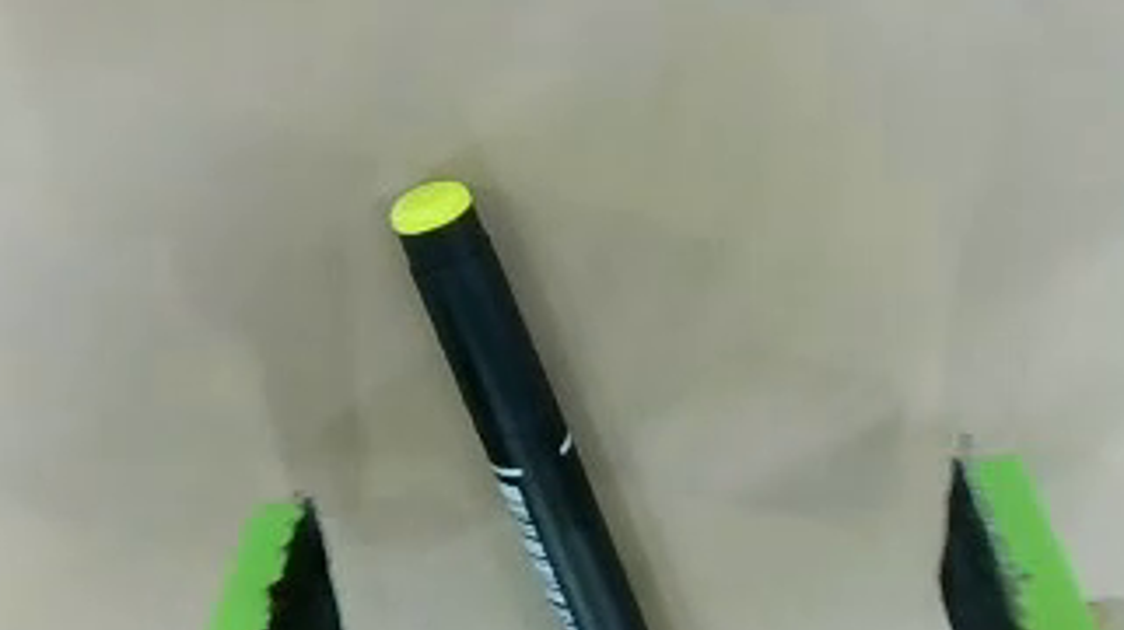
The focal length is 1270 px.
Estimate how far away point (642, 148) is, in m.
0.141
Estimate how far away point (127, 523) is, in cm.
16.3
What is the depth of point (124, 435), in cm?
15.7
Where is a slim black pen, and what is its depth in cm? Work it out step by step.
Pixel: (554, 526)
Edges: (532, 564), (610, 532)
Size in the image = √((610 − 532)² + (564 − 532)²) = 84 px
Physical size ≈ 1.0 cm
Depth = focal length × physical size ÷ size in the image = 1270 × 1.0 ÷ 84 = 15.1 cm
